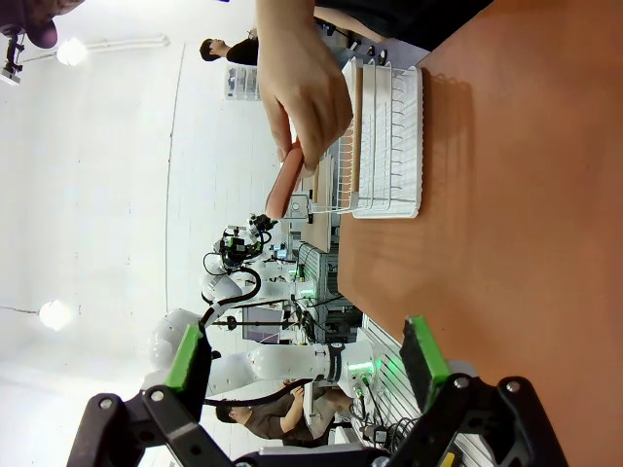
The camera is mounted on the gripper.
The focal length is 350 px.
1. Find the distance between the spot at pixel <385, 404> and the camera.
0.963 meters
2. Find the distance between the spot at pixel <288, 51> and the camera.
0.342 meters
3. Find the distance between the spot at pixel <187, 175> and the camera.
5.033 meters
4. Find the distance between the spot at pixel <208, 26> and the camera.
4.572 meters
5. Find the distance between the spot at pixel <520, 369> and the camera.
0.363 meters
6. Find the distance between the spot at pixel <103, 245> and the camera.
4.711 meters
